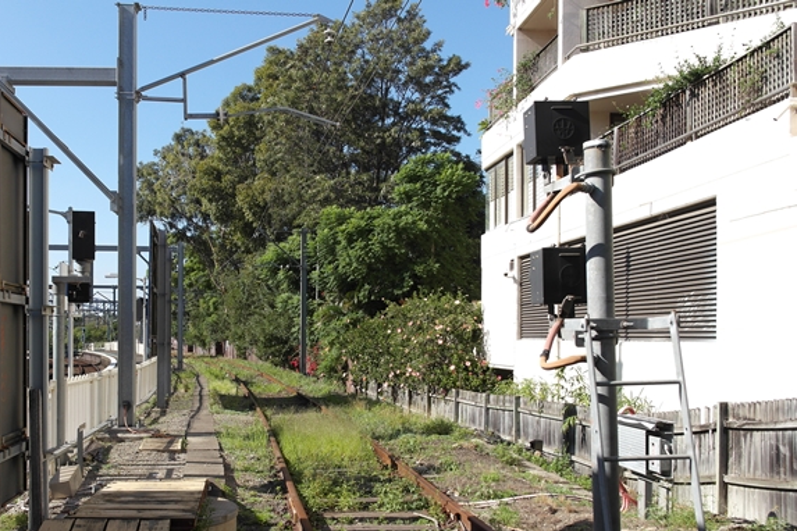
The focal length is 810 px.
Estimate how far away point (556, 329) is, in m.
4.075
